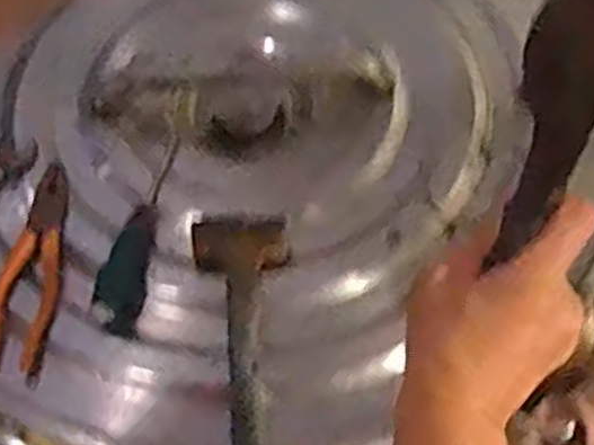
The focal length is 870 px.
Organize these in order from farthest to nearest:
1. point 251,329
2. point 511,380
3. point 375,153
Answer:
1. point 375,153
2. point 251,329
3. point 511,380

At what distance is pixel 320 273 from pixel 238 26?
303 millimetres

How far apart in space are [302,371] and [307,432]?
4.8 centimetres

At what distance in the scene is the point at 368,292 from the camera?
723mm

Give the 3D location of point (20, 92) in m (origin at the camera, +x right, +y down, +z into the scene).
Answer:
(-0.268, -0.126, 0.836)

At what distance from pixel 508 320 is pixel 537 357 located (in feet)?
0.084

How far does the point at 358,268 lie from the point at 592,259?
0.190m

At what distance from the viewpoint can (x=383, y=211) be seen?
73.2cm

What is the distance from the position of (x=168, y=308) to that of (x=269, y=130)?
0.207 m

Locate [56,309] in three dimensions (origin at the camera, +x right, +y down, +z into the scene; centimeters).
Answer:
(-19.8, 7.2, 71.0)

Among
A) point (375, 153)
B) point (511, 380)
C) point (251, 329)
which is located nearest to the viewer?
point (511, 380)

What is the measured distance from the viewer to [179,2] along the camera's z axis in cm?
86.1

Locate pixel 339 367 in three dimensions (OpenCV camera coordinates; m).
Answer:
(0.034, 0.118, 0.705)

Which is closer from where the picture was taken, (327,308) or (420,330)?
(420,330)

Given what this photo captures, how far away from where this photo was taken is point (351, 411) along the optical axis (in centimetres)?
69.9

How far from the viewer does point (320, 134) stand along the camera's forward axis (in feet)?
2.697

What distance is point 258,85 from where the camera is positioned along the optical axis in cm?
82.2

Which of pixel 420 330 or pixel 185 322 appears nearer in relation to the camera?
pixel 420 330

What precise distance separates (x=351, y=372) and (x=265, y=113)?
0.266m

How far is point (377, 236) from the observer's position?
28.73 inches

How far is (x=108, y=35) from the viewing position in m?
0.850

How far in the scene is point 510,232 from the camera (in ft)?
1.483

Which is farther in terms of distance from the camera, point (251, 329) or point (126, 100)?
point (126, 100)
